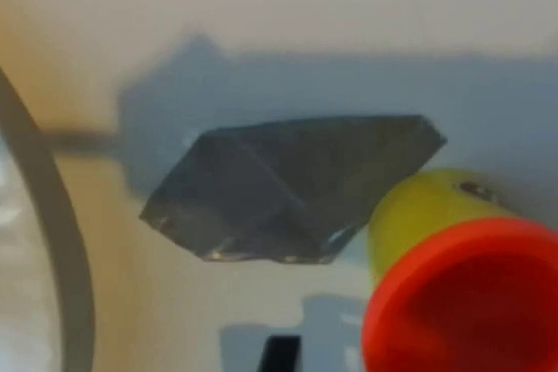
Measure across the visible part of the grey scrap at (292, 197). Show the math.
True size ≈ 3.9 cm
Opposite edges: (292, 118), (292, 264)
Size in pixels = 264 - 118 = 146 px
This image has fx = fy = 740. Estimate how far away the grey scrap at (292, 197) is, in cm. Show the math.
Depth = focal length × true size / size in pixels = 740 × 3.9 / 146 = 19.8 cm
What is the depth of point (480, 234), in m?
0.137
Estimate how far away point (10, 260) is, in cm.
17.4
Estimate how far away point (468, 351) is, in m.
0.150
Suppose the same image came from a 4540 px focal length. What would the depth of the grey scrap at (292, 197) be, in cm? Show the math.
Depth = focal length × true size / size in pixels = 4540 × 3.9 / 146 = 121.3 cm
